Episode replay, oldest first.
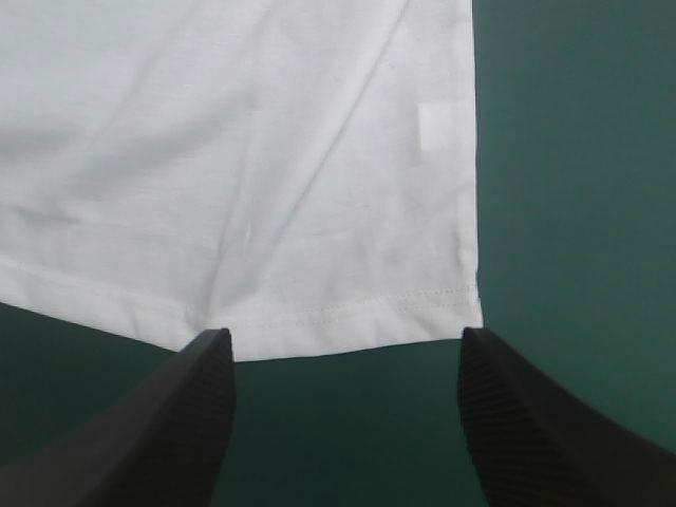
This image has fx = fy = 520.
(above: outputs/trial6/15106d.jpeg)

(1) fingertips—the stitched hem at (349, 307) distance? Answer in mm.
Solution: 115
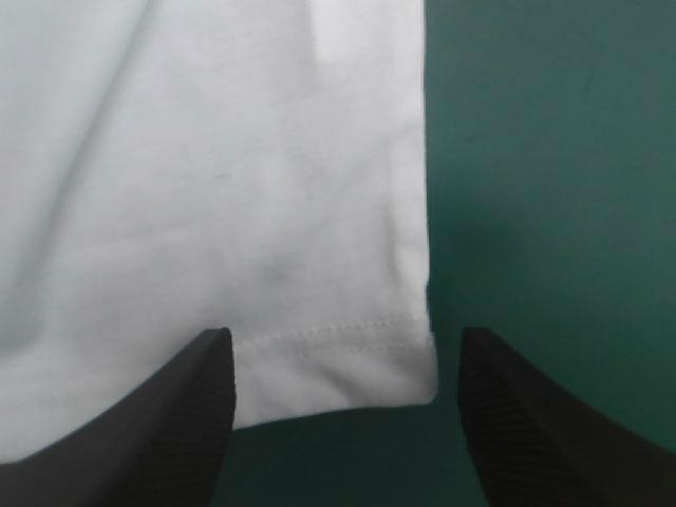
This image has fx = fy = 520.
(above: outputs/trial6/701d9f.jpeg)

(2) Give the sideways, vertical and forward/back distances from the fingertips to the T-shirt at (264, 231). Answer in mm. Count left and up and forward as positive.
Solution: [20, 26, 19]
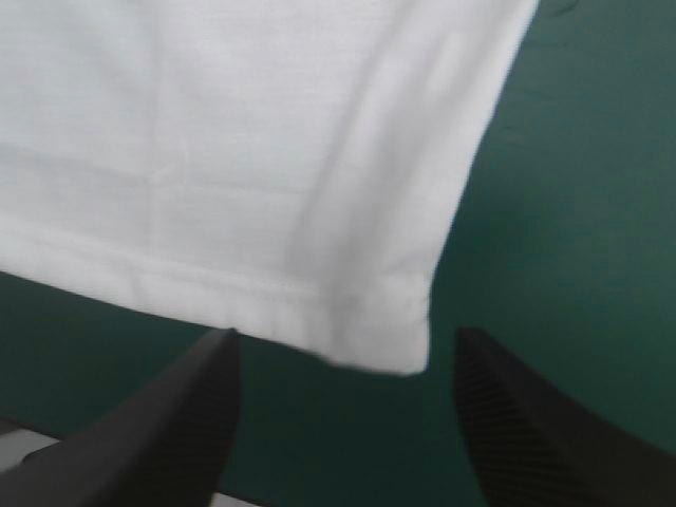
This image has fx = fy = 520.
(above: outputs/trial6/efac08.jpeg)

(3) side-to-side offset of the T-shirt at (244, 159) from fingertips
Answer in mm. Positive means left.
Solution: 34
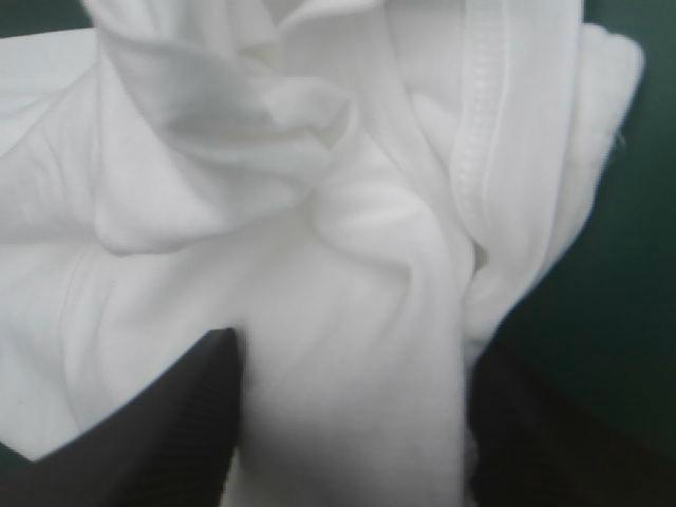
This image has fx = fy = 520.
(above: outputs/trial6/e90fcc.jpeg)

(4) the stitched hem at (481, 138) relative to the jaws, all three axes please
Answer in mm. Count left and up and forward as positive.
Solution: [-29, 52, 6]
